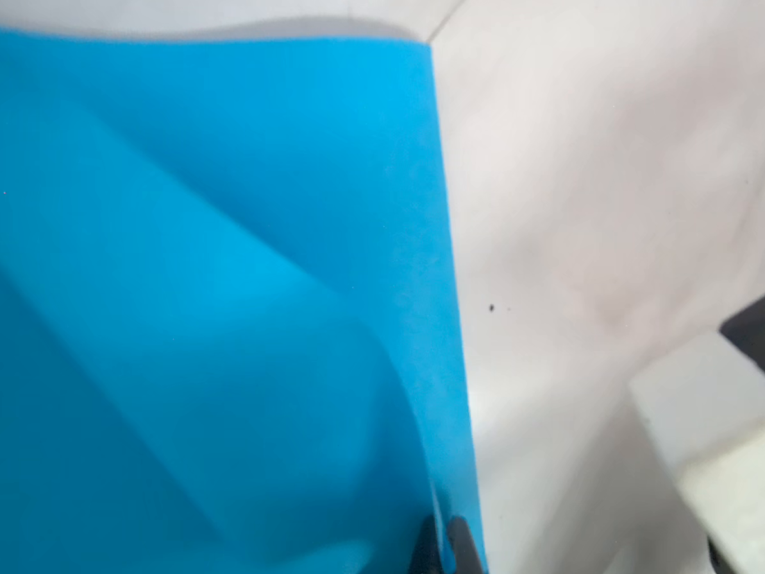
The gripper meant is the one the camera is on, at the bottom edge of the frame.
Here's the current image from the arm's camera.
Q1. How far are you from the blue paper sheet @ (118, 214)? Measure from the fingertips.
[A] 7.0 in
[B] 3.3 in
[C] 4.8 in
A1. B

